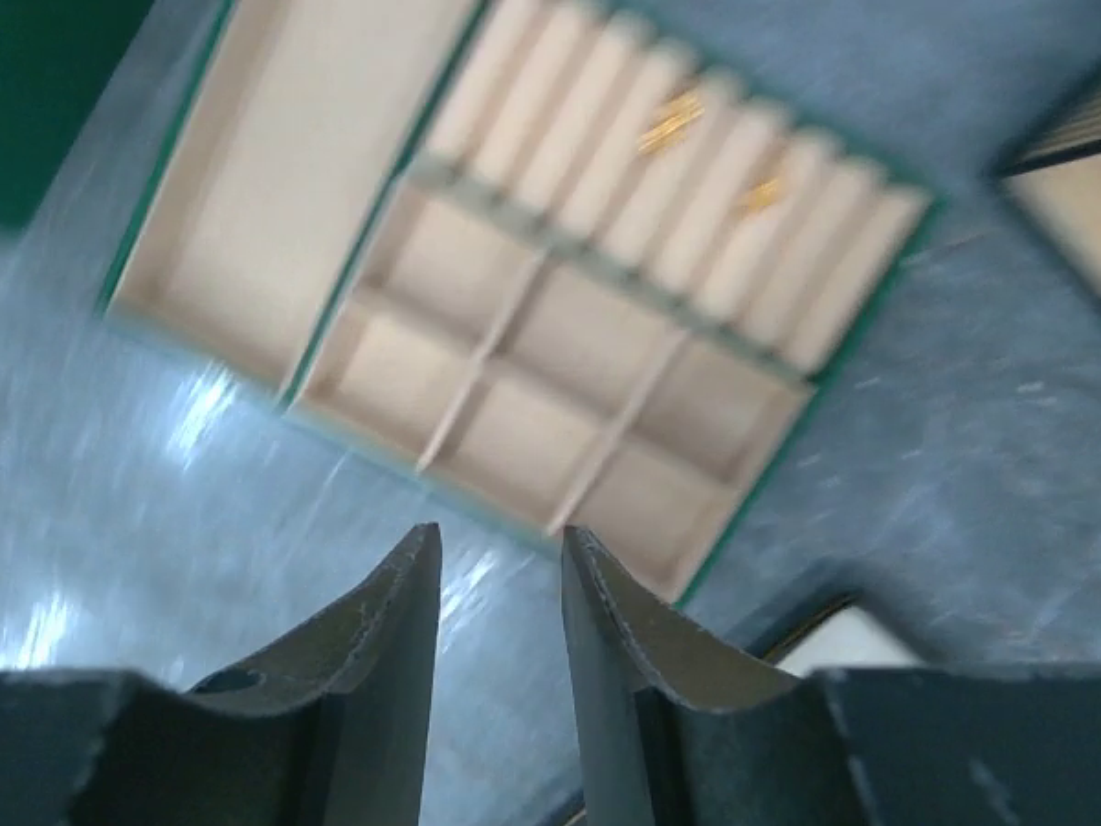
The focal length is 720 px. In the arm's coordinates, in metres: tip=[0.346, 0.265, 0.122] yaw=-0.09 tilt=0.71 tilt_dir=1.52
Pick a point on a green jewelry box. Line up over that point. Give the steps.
Green jewelry box: pixel (511, 239)
Going straight down, the gripper lands at: (513, 458)
Error right in the image ≈ 0.000 m
Error up in the image ≈ 0.073 m
Image right, in the arm's axes = (cos(yaw), sin(yaw)) = (cos(-0.09), sin(-0.09)) = (0.996, -0.090)
Image up, in the arm's axes = (-sin(yaw), cos(yaw)) = (0.090, 0.996)
Move = error right * image right + error up * image up = 0.000 * (0.996, -0.090) + 0.073 * (0.090, 0.996) = (0.007, 0.073) m
New position = tip + move = (0.346, 0.265) + (0.007, 0.073) = (0.353, 0.338) m
Distance to move = sqrt(0.007^2 + 0.073^2) = 0.073 m
Lined up already (within 0.02 m)? 0.073 >= 0.02, so no
